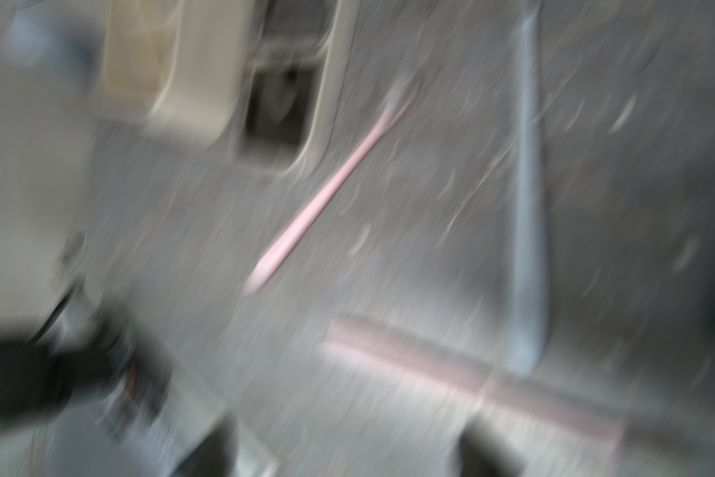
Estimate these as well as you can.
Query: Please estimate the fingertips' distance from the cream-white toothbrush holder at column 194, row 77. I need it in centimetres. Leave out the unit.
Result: 15.7
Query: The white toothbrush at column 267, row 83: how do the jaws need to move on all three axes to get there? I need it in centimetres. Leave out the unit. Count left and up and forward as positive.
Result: 5.6, 9.8, 16.5
